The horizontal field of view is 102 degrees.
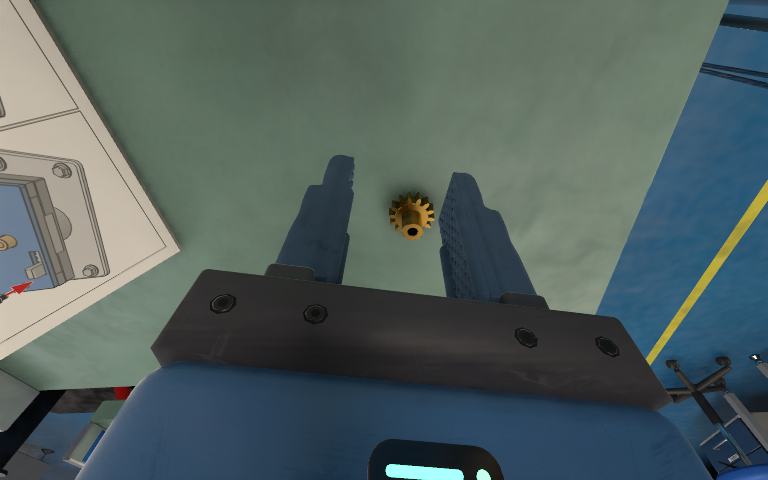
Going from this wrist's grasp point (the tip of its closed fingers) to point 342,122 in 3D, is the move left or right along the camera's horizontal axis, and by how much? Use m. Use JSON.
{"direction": "left", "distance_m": 0.032}

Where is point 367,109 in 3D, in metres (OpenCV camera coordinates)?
(-0.010, -0.075, 0.181)

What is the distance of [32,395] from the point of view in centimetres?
41.6

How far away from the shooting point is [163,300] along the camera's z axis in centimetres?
29.6

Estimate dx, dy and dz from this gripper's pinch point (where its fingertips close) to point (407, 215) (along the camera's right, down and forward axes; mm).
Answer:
(8, 8, 56)

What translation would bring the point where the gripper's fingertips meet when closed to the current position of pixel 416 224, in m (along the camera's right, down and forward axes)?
(0.013, 0.014, 0.047)

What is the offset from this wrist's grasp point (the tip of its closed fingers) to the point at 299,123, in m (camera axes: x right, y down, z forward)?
(-0.058, -0.046, 0.036)

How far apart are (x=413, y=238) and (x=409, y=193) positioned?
0.100 feet

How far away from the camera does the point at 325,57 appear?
165 mm

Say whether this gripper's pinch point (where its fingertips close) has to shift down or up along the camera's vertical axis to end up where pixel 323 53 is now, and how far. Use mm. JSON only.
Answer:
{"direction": "up", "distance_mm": 73}

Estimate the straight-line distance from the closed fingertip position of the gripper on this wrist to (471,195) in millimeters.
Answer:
37

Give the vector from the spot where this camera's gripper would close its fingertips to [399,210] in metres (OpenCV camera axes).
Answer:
(0.003, 0.004, 0.060)

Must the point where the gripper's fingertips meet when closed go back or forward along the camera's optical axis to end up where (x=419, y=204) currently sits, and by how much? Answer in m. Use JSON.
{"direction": "forward", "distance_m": 0.057}

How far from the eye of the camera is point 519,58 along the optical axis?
0.162 meters

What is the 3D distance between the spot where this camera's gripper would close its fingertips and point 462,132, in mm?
67

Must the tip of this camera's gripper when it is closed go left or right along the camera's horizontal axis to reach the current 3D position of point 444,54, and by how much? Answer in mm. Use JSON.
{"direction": "right", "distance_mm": 24}

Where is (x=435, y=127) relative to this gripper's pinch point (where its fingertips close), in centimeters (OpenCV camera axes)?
(2.3, -4.3, 3.4)

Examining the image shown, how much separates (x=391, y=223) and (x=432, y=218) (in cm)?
2.8

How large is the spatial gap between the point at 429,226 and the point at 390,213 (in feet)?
0.095

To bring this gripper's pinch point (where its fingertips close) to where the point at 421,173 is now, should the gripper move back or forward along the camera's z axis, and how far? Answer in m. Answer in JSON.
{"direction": "forward", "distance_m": 0.054}
